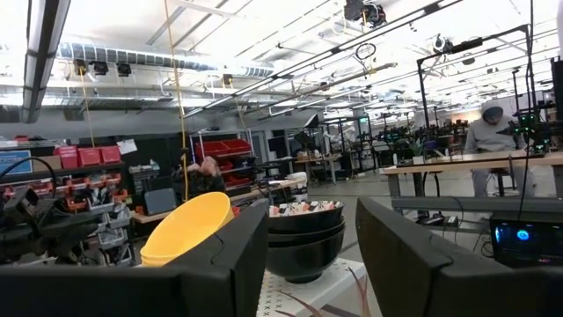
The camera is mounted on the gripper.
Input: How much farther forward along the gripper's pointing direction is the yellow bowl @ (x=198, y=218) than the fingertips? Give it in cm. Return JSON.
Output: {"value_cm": 24.3}
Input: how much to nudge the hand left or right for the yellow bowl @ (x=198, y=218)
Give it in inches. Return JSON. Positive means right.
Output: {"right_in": -5.0}
